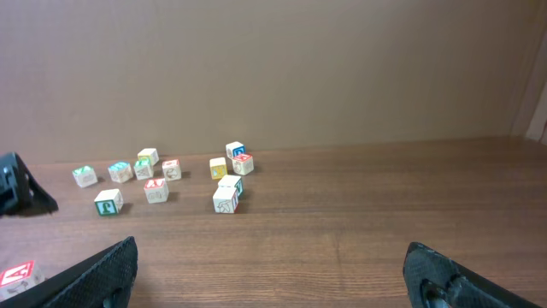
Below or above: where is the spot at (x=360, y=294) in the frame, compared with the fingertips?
below
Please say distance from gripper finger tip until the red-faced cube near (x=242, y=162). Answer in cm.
43.7 centimetres
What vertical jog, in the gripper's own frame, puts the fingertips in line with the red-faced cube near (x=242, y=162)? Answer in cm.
16.3 centimetres down
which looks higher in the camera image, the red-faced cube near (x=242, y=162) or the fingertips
the red-faced cube near (x=242, y=162)
